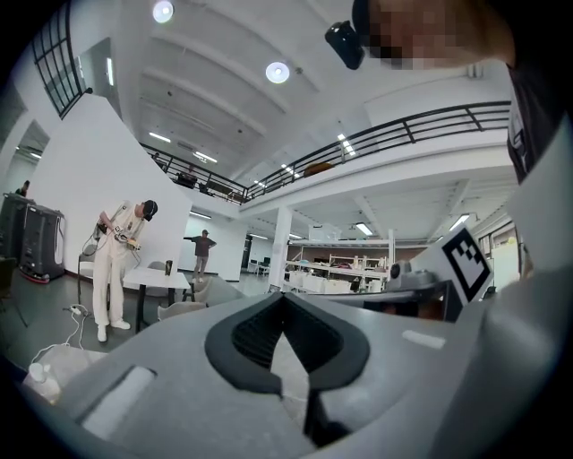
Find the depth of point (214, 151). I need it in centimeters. 617.6 centimeters
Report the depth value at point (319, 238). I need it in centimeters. 227.9 centimeters
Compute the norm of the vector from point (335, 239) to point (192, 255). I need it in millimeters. 5026 millimeters
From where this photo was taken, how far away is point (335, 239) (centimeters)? 226.3 centimeters
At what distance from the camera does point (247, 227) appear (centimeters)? 637.2 centimeters
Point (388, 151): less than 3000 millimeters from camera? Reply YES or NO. YES
